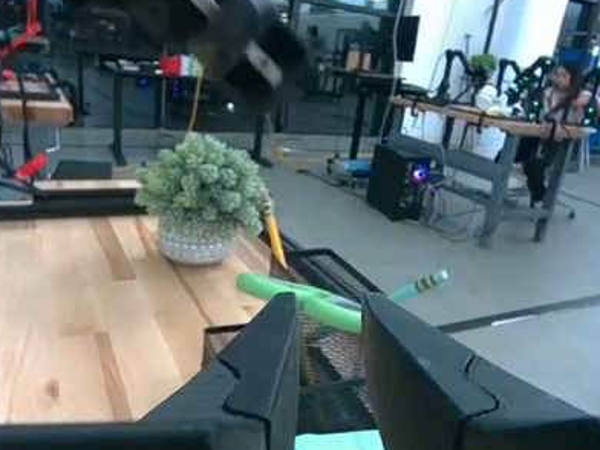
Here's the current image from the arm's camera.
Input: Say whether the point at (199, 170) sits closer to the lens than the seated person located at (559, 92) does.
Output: yes
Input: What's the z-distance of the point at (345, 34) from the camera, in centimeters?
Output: About 479.0 cm.
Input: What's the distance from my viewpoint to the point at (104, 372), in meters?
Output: 0.381 m from the camera.
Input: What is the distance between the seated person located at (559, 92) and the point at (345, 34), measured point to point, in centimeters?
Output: They're about 223.4 cm apart.
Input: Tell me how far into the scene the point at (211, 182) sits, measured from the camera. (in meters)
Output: Estimated at 0.524 m.
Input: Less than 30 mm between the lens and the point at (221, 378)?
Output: no
